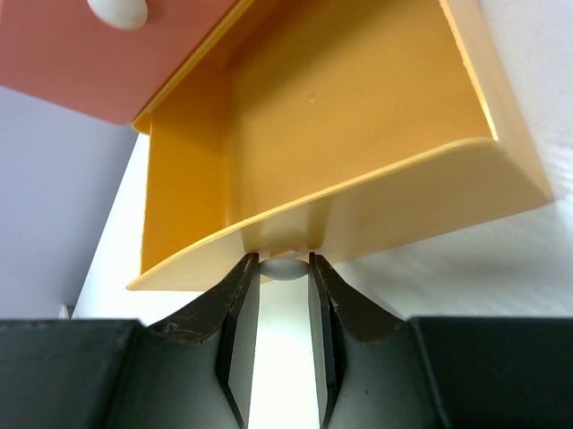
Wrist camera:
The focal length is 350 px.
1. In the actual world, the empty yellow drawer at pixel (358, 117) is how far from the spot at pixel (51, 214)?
I'd say 47.6 centimetres.
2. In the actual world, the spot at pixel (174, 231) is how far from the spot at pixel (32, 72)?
I'd say 11.0 centimetres.
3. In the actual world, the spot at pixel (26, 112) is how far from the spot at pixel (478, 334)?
I'd say 53.8 centimetres.
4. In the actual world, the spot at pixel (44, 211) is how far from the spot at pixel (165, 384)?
I'd say 53.7 centimetres.
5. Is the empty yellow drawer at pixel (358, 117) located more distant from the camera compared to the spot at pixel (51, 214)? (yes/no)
No.
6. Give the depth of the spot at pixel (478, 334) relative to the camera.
It's roughly 3.2 centimetres from the lens.
